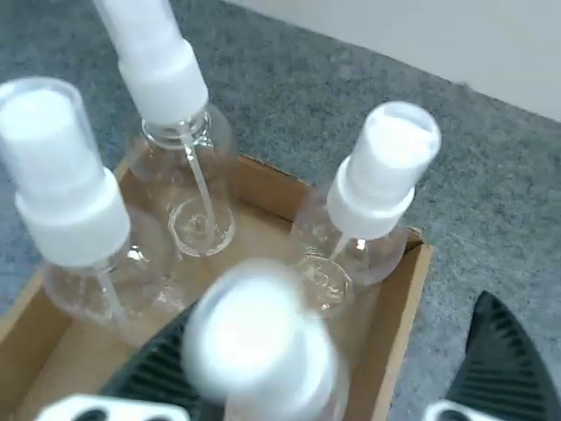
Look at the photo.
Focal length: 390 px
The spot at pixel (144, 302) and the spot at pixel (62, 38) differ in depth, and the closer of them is the spot at pixel (144, 302).
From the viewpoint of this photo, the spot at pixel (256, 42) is 285 millimeters away.
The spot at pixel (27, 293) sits 161 millimeters from the camera.
